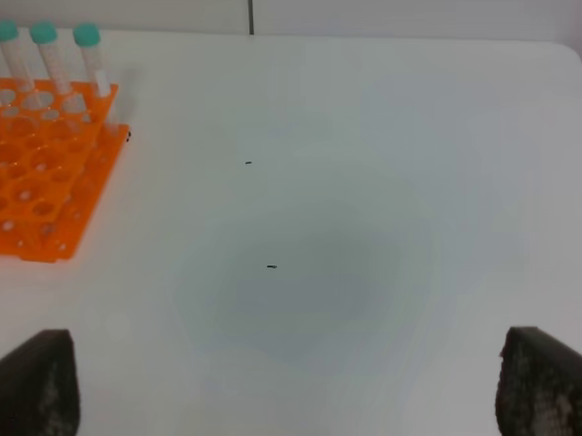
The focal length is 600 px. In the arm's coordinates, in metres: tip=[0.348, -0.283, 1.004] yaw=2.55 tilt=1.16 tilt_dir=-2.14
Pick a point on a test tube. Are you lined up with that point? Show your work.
Test tube: at (85, 34)
Going straight down, the gripper lands: below the image
Error right in the image: about -0.143 m
Error up in the image: about 0.378 m
Image right, in the arm's axes = (cos(yaw), sin(yaw)) = (cos(2.55), sin(2.55)) = (-0.830, 0.558)
Image up, in the arm's axes = (-sin(yaw), cos(yaw)) = (-0.558, -0.830)
Move = error right * image right + error up * image up = -0.143 * (-0.830, 0.558) + 0.378 * (-0.558, -0.830) = (-0.092, -0.394) m
New position = tip + move = (0.348, -0.283) + (-0.092, -0.394) = (0.256, -0.677) m
Distance to move = sqrt((-0.092)^2 + (-0.394)^2) = 0.405 m
Lined up (within 0.02 m)? 0.405 >= 0.02, so no
